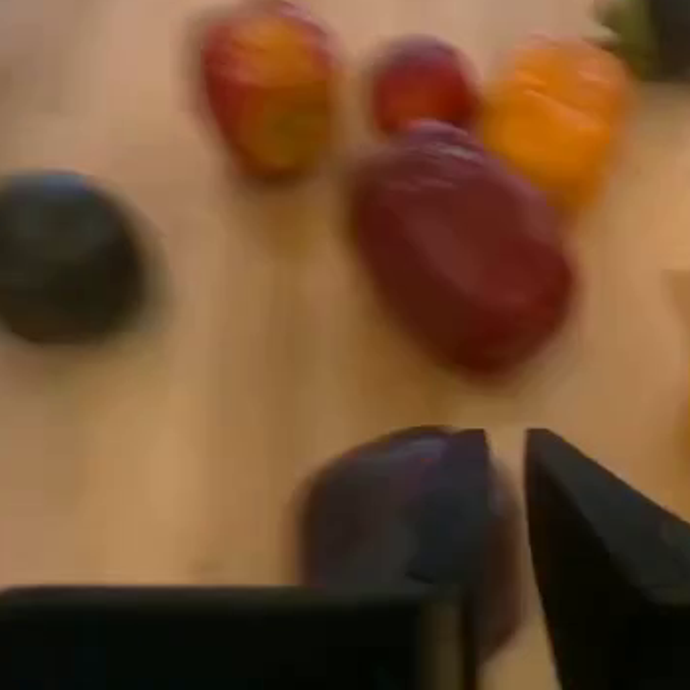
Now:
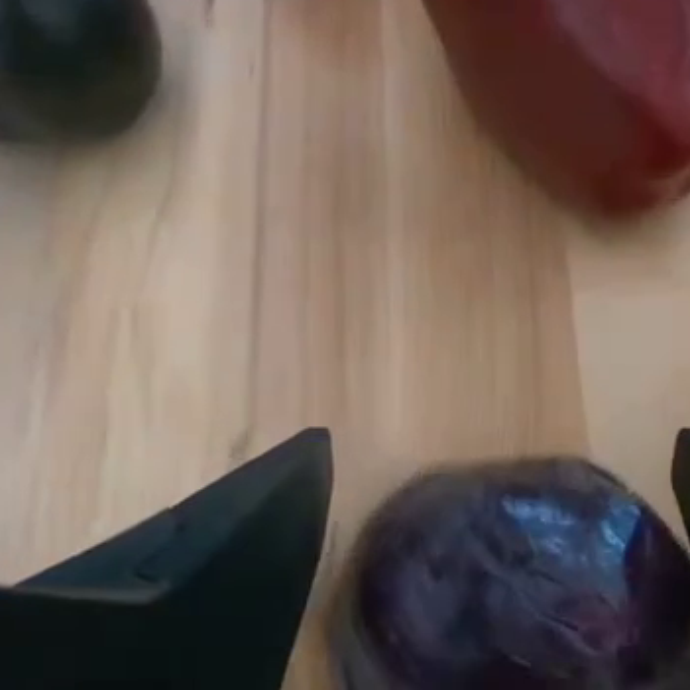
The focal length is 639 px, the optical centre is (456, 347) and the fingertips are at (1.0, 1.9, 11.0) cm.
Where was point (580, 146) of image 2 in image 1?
[445, 329]
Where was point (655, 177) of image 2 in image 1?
[492, 349]
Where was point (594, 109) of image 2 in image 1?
[449, 307]
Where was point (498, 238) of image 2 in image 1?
[401, 391]
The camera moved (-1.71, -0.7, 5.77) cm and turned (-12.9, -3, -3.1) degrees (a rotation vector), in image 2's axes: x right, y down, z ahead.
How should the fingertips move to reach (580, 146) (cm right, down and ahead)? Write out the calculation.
Match in image 1: (445, 329)
Lens distortion: small
Without the rotation = (445, 329) rotated by (12.9, 3, 3.1) degrees = (484, 182)
Parallax in x = 484 − 580 = -96 px
Pixels from centre = 484 − 456 = 28 px
Depth = (focal length × move right − pixels from centre × move ahead) / parallax = (639 × (-1.71) − 28 × 5.77) / (-96) = (-1092.69 − 161.56) / (-96) = -1254.25 / (-96) = 13.1 cm
Right of the camera = (x − centre x) × depth / focal length = (580 − 456) × 13.1 / 639 = 2.5 cm
Down from the camera = (y − centre y) × depth / focal length = (146 − 347) × 13.1 / 639 = -4.1 cm
Offset = (right, down, depth) − fingertips = (2.5, -4.1, 13.1) − (1.0, 1.9, 11.0) = (1.5, -6.0, 2.1) cm
Between the fingers? no
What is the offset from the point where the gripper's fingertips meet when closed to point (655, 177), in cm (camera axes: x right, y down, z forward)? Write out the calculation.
Match in image 1: (492, 349)
Lens distortion: small
Without the rotation = (492, 349) rotated by (12.9, 3, 3.1) degrees = (531, 205)
Parallax in x = 531 − 655 = -124 px
Pixels from centre = 531 − 456 = 75 px
Depth = (focal length × move right − pixels from centre × move ahead) / parallax = (639 × (-1.71) − 75 × 5.77) / (-124) = (-1092.69 − 432.75) / (-124) = -1525.44 / (-124) = 12.3 cm
Right of the camera = (x − centre x) × depth / focal length = (655 − 456) × 12.3 / 639 = 3.8 cm
Down from the camera = (y − centre y) × depth / focal length = (177 − 347) × 12.3 / 639 = -3.3 cm
Offset = (right, down, depth) − fingertips = (3.8, -3.3, 12.3) − (1.0, 1.9, 11.0) = (2.8, -5.2, 1.3) cm
Between the fingers? no
